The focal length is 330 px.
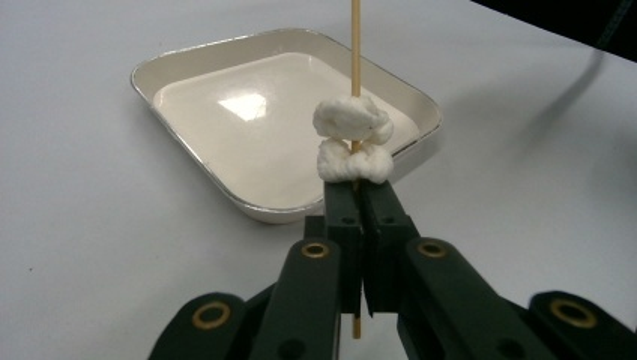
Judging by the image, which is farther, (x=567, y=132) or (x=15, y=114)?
(x=567, y=132)

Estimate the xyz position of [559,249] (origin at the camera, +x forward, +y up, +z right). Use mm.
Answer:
(166, -36, 124)

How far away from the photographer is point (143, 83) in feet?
0.634

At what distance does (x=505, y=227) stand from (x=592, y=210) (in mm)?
65

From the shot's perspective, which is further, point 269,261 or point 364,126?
point 269,261

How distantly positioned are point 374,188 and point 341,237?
1.7 cm

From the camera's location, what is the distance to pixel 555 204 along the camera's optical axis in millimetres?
189

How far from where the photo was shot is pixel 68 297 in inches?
4.64

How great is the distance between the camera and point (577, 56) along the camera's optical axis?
0.364 metres

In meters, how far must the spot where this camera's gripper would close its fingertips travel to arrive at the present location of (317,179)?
0.062

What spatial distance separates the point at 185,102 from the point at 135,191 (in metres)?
0.073

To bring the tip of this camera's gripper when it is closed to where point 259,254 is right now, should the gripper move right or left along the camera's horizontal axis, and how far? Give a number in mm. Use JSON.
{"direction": "left", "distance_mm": 35}

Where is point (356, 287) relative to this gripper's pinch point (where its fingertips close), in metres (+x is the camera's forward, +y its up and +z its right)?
(-0.037, -0.018, -0.001)

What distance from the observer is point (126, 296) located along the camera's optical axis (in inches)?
4.77

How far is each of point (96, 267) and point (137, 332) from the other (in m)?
0.033

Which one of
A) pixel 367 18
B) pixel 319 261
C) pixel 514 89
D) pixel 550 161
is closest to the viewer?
pixel 319 261

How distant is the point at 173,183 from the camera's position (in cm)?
16.1

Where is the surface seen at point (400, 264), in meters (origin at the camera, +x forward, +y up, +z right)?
(0.069, -0.018, 0.017)

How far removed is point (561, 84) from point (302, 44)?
0.807ft

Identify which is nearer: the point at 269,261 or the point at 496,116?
the point at 269,261

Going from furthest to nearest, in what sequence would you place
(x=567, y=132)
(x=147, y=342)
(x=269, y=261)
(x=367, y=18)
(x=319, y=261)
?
(x=367, y=18) → (x=567, y=132) → (x=269, y=261) → (x=147, y=342) → (x=319, y=261)

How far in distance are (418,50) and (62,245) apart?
314 mm

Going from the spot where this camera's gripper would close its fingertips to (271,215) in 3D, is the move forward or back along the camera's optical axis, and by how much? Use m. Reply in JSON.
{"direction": "forward", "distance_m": 0.024}

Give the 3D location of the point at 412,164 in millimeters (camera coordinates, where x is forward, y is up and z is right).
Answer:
(197, 10, 56)

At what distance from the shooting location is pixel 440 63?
0.302 meters

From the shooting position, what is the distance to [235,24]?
297mm

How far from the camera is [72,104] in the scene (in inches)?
7.52
